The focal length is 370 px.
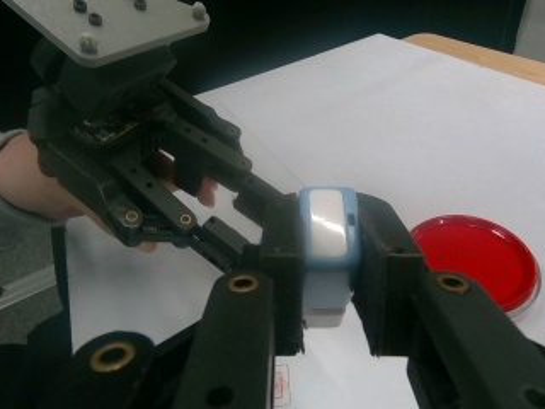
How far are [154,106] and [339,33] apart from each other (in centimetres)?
68.0

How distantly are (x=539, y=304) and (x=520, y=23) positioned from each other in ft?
5.58

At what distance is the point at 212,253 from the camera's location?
169mm

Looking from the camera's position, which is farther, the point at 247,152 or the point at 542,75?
the point at 542,75

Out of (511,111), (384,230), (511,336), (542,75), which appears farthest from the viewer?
(542,75)

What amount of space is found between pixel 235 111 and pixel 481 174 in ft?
0.93

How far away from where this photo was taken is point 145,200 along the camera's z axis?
0.17 m

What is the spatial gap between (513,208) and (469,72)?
0.25 meters

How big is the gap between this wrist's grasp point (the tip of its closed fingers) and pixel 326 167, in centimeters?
23.3

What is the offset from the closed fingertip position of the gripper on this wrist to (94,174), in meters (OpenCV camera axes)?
(-0.089, -0.019, 0.047)

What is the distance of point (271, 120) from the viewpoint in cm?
42.4

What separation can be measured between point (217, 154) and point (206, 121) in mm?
21

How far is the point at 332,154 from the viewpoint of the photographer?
1.161ft

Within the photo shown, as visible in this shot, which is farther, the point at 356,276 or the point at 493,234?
the point at 493,234

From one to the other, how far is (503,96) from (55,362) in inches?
19.66

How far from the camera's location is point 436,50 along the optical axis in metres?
0.55

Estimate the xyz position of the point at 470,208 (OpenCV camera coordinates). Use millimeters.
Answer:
(149, 3, 270)

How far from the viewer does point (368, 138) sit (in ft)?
1.19

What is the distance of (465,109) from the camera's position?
37.3 centimetres

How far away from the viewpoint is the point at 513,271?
0.21 meters

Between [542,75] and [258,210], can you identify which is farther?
[542,75]

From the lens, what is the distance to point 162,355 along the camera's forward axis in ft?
0.21

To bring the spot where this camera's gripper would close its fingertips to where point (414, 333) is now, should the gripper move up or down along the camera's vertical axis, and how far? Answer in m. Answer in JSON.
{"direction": "down", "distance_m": 0.019}

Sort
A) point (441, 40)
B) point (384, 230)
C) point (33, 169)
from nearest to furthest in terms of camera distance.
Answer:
point (384, 230)
point (33, 169)
point (441, 40)

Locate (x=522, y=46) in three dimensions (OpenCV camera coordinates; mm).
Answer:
(1042, -658, 1478)

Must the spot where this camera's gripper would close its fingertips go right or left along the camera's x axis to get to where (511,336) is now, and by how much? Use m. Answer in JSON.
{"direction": "right", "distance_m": 0.022}

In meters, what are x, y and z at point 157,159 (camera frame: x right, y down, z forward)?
(-0.067, -0.026, 0.221)
